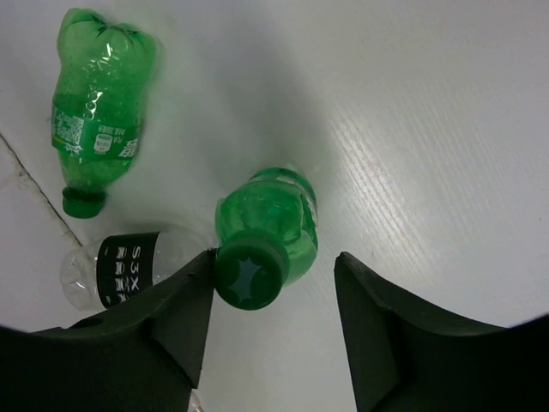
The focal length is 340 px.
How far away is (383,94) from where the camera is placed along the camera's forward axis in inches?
10.31

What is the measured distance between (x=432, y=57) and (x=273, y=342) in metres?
0.279

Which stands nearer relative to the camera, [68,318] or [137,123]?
[137,123]

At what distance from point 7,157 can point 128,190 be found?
0.114 meters

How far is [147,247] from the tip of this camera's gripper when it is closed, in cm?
15.0

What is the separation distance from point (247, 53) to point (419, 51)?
0.433ft

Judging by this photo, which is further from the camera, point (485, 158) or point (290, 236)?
point (485, 158)

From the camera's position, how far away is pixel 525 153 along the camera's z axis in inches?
10.32

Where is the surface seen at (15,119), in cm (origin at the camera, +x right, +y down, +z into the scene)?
(-23.4, -8.0, 29.4)

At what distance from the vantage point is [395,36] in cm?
25.2

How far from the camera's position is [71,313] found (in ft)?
1.083

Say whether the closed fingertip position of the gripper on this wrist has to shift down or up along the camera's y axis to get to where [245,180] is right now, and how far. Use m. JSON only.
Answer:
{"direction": "up", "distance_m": 0.047}

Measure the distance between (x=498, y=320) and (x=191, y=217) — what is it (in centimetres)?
28.7

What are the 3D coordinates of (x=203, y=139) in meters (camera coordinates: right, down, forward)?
(-0.065, -0.059, 0.283)

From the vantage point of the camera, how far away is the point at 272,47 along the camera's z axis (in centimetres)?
26.2

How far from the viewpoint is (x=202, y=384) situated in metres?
0.339

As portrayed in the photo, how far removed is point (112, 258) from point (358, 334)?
0.694 feet

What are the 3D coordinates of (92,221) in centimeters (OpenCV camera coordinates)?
(-17.4, 1.1, 30.9)

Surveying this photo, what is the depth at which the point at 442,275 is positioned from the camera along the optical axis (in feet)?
0.953

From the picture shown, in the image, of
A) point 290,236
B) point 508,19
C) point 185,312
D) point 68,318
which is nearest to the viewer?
point 185,312

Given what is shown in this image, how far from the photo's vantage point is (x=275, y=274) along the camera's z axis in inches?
5.26

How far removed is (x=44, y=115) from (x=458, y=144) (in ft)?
1.145

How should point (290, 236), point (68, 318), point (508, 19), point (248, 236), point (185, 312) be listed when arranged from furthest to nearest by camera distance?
point (68, 318)
point (508, 19)
point (290, 236)
point (248, 236)
point (185, 312)

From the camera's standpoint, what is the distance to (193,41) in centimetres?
26.6

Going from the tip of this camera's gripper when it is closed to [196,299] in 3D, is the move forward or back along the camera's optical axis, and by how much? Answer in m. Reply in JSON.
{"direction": "back", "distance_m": 0.034}

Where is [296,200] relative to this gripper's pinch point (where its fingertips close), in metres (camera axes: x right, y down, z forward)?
(0.011, -0.027, 0.033)
